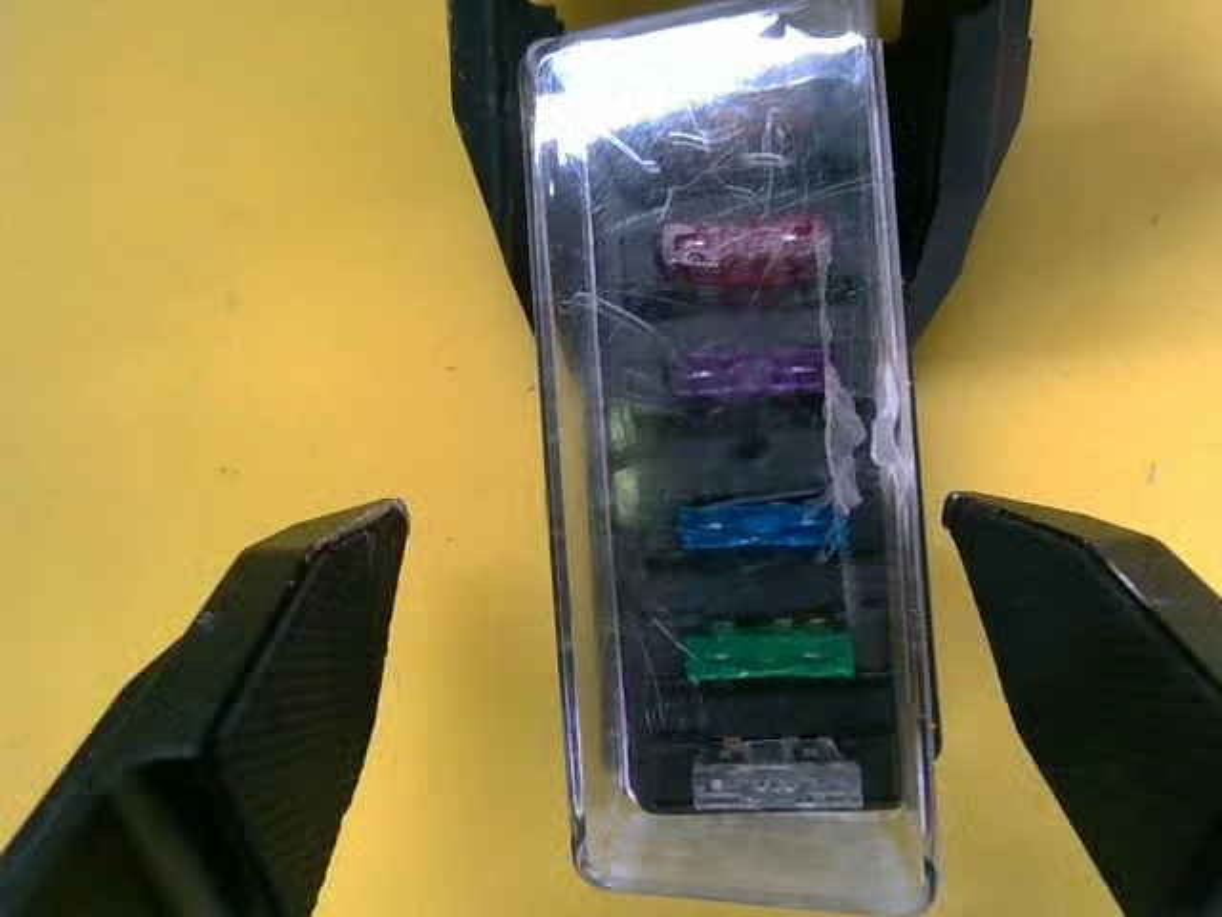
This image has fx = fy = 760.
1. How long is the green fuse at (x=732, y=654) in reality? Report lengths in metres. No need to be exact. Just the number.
0.02
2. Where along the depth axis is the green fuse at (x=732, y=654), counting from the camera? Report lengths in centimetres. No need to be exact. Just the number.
10
